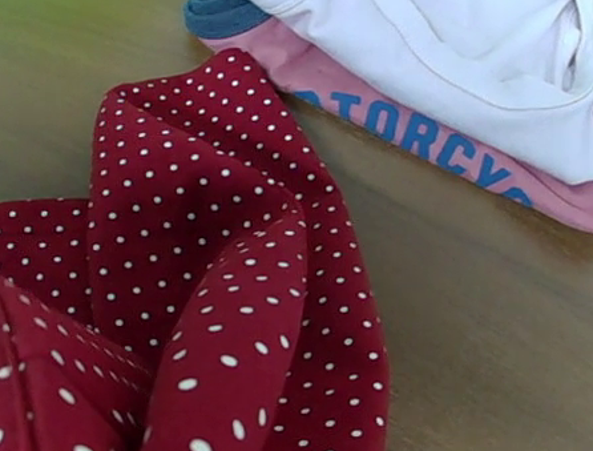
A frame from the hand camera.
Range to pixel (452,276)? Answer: 31.2 cm
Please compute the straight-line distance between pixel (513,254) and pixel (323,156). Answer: 13.1 cm
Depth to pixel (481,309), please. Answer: 30.7 cm
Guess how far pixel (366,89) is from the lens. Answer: 33.2 cm
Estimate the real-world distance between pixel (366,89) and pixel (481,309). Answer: 14.5 cm
